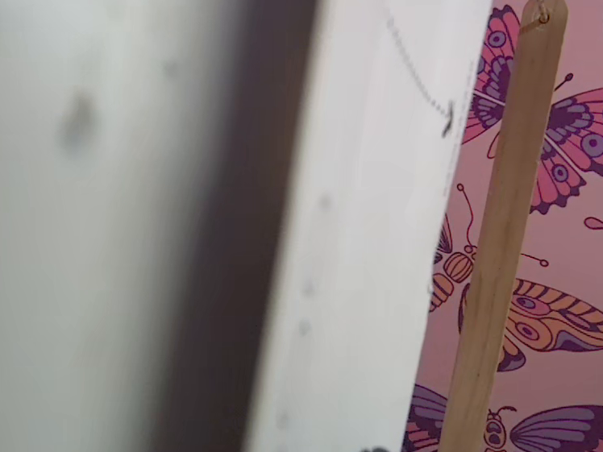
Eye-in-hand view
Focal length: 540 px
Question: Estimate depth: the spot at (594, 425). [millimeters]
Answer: 598

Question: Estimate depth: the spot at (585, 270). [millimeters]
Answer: 591

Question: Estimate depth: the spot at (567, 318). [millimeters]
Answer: 604

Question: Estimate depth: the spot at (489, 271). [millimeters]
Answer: 363

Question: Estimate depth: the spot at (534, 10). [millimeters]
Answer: 326

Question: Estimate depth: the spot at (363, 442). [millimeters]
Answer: 98

